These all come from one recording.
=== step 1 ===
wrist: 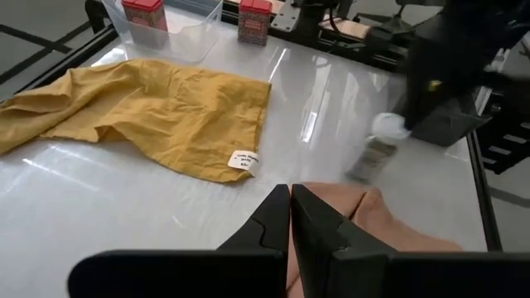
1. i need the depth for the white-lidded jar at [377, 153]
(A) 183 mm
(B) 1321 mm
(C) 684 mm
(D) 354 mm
D
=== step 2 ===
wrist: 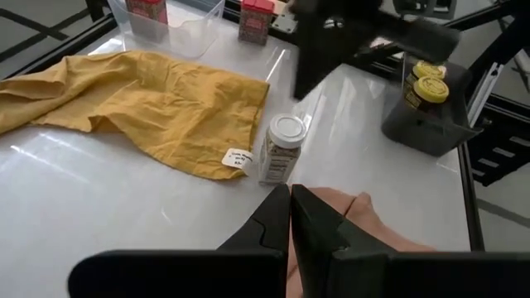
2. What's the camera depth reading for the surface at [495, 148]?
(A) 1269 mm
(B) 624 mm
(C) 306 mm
B
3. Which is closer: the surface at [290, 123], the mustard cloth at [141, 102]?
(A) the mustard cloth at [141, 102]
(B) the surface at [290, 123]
B
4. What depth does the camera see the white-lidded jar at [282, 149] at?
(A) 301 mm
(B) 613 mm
A
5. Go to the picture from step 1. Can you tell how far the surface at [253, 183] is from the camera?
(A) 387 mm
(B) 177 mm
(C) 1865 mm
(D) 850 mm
A
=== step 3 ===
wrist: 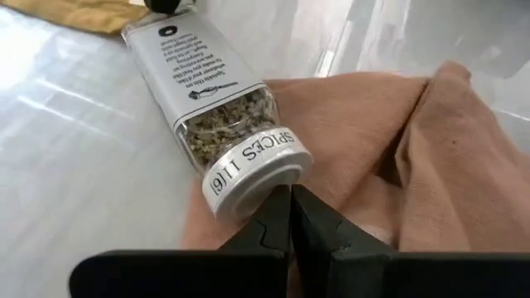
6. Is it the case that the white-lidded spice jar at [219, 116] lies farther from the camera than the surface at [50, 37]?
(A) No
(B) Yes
A
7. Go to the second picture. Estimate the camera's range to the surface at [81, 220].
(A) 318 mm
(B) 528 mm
A
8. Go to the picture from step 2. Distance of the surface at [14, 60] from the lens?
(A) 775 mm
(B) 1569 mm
B
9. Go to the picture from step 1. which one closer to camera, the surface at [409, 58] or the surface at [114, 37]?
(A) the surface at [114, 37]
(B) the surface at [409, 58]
B
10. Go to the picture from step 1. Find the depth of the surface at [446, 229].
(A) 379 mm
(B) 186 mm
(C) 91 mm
A
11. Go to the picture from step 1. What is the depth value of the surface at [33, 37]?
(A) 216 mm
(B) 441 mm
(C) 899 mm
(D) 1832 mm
D
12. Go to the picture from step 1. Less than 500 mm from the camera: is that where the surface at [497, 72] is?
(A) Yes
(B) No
A
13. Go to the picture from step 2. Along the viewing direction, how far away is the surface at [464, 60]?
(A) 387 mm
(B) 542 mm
B
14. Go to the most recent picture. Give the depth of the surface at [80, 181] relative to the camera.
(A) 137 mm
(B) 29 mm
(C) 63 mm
A
